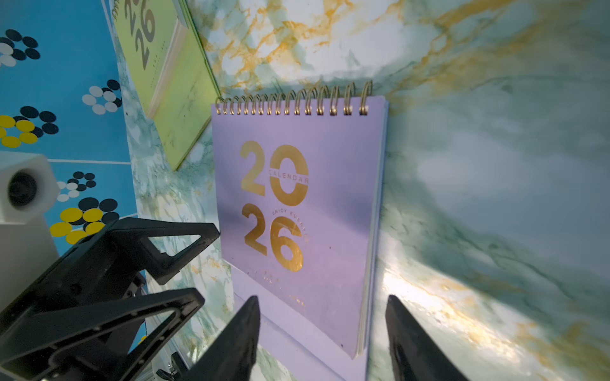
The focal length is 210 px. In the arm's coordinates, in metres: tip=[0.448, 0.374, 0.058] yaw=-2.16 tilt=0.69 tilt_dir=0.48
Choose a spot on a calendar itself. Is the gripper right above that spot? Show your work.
Calendar itself: at (299, 146)
Where the gripper would land: (351, 274)
Error right in the image: about -0.036 m
Error up in the image: about 0.068 m
Image right, in the arm's axes = (cos(yaw), sin(yaw)) = (cos(-2.16), sin(-2.16)) = (-0.556, -0.831)
Image up, in the arm's axes = (-sin(yaw), cos(yaw)) = (0.831, -0.556)
Move = error right * image right + error up * image up = -0.036 * (-0.556, -0.831) + 0.068 * (0.831, -0.556) = (0.077, -0.008) m
Target = tip + move = (0.448, 0.374) + (0.077, -0.008) = (0.525, 0.366) m
Distance to move = sqrt(0.077^2 + (-0.008)^2) = 0.077 m
Lined up (within 0.02 m)? 0.077 >= 0.02, so no
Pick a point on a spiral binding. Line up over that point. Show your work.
Spiral binding: at (310, 94)
Where the gripper would land: (351, 274)
Error right in the image: about -0.032 m
Error up in the image: about 0.096 m
Image right, in the arm's axes = (cos(yaw), sin(yaw)) = (cos(-2.16), sin(-2.16)) = (-0.556, -0.831)
Image up, in the arm's axes = (-sin(yaw), cos(yaw)) = (0.831, -0.556)
Move = error right * image right + error up * image up = -0.032 * (-0.556, -0.831) + 0.096 * (0.831, -0.556) = (0.098, -0.027) m
Target = tip + move = (0.448, 0.374) + (0.098, -0.027) = (0.546, 0.347) m
Distance to move = sqrt(0.098^2 + (-0.027)^2) = 0.102 m
Lined up already (within 0.02 m)? 0.102 >= 0.02, so no
